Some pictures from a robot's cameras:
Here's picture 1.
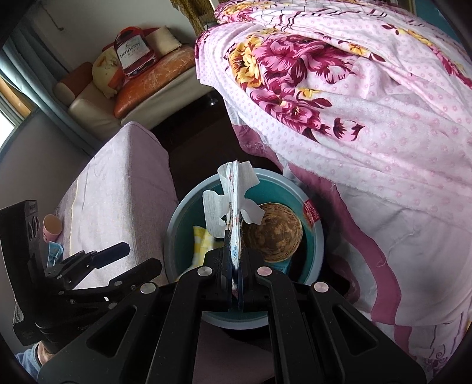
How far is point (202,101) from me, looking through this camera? Somewhere near 119.6 cm.
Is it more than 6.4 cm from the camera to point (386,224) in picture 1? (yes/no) Yes
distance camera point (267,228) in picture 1 32.3 cm or so.
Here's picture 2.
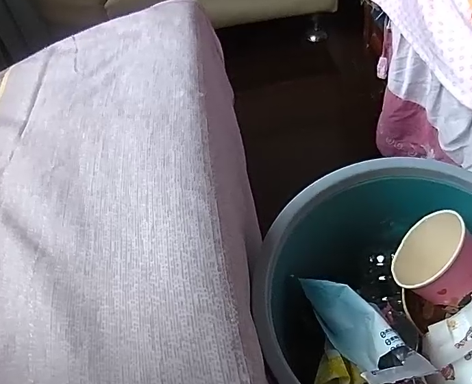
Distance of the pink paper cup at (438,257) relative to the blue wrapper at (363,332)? It's about 8.4 cm.
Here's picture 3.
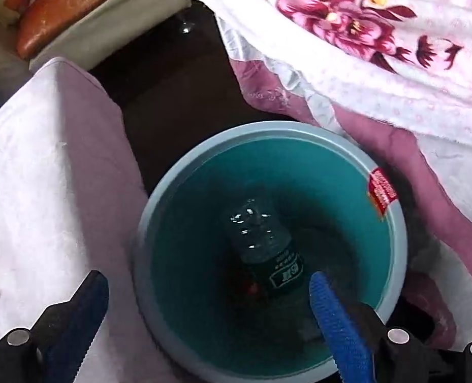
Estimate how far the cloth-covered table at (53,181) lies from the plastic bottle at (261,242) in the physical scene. The distance is about 23.4 cm.
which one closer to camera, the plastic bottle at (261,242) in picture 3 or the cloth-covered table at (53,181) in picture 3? It's the cloth-covered table.
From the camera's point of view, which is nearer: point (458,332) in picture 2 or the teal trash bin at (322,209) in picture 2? Point (458,332) in picture 2, by the look of it.
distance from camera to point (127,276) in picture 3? Point (127,276) in picture 3 sits about 25.8 cm away.
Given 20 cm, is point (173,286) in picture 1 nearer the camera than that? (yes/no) Yes
